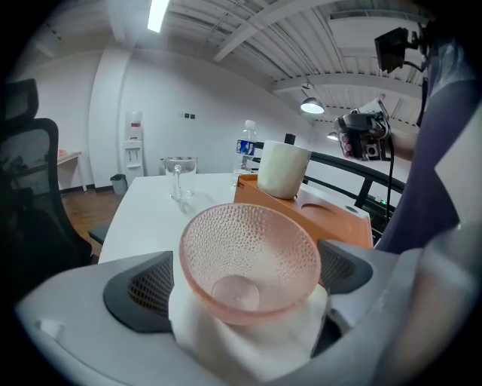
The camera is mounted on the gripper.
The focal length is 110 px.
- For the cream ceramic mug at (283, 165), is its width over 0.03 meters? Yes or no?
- Yes
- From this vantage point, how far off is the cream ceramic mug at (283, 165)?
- 16.4 centimeters from the camera.
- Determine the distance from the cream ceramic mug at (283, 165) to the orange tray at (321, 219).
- Close to 9.6 centimeters.
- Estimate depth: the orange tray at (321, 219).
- 14.1 centimeters.
